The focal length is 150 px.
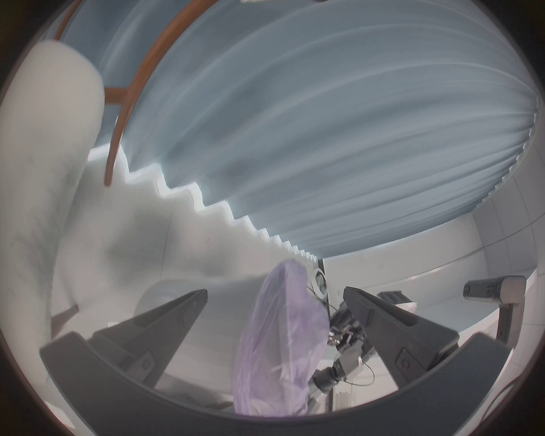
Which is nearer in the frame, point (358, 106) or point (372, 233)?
point (358, 106)

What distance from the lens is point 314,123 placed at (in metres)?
0.421

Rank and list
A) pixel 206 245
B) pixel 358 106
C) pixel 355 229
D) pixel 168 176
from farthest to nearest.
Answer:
pixel 355 229 → pixel 206 245 → pixel 168 176 → pixel 358 106

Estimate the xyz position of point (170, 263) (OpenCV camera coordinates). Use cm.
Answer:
(-43.6, 18.9, 53.1)

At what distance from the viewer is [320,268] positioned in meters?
2.166

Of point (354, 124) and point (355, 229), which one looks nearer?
point (354, 124)

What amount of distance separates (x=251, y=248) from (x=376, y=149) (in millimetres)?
905

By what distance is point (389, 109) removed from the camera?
320 mm

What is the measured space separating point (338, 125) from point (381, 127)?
155mm

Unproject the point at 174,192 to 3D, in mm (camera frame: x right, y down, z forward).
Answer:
(-445, -121, 581)

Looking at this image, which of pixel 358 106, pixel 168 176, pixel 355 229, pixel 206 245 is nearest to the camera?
pixel 358 106

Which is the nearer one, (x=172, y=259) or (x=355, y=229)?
(x=172, y=259)

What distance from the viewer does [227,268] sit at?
770mm

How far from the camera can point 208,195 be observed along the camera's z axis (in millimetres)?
690

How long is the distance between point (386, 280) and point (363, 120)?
2.226m

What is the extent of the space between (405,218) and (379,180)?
0.774 m

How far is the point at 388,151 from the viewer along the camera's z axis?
46.8 centimetres

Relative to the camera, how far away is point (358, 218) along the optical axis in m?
0.965

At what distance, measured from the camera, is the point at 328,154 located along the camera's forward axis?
1.629 ft

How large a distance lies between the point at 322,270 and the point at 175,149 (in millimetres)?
2307

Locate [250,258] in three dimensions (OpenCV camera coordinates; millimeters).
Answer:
(-150, 264, 952)

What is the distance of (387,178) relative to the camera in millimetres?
577

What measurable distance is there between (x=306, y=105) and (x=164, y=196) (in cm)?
63.3
